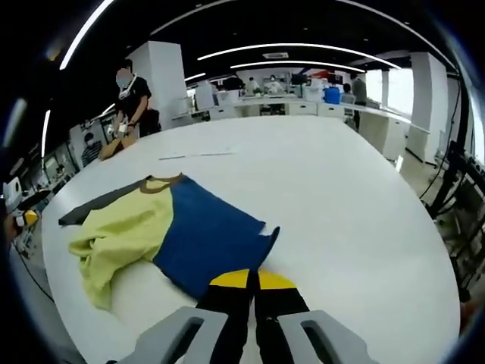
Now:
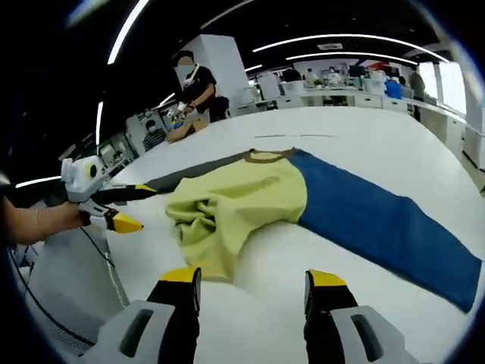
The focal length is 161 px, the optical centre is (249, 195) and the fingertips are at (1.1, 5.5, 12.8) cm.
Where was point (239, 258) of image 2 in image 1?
[109, 292]
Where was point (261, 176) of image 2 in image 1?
[140, 210]
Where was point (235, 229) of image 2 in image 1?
[101, 269]
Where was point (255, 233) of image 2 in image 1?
[122, 271]
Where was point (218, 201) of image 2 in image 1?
[95, 242]
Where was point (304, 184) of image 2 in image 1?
[170, 219]
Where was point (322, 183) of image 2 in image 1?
[188, 218]
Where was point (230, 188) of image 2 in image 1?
[114, 224]
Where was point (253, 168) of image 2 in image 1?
[140, 200]
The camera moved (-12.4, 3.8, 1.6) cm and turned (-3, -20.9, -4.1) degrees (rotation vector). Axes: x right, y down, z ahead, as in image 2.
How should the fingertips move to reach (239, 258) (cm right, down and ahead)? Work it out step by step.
In image 1: (109, 292)
Lens distortion: too large to triangulate
Depth by eye ≈ 18.3 cm
Right of the camera ≈ -1.2 cm
Down from the camera ≈ 7.6 cm
Offset = (right, down, depth) - fingertips = (-1.2, 7.6, 18.3) - (1.1, 5.5, 12.8) = (-2.3, 2.1, 5.5) cm
Is that point where the fingertips would close? no
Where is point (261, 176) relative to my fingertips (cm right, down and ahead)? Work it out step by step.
In image 1: (140, 210)
Lens distortion: too large to triangulate
Depth by eye ≈ 30.0 cm
Right of the camera = (x - centre x) * depth / focal length = (261 - 249) * 30.0 / 161 = 2.2 cm
Down from the camera = (y - centre y) * depth / focal length = (176 - 195) * 30.0 / 161 = -3.5 cm
Offset = (right, down, depth) - fingertips = (2.2, -3.5, 30.0) - (1.1, 5.5, 12.8) = (1.1, -9.0, 17.2) cm
Is that point where the fingertips would close? no
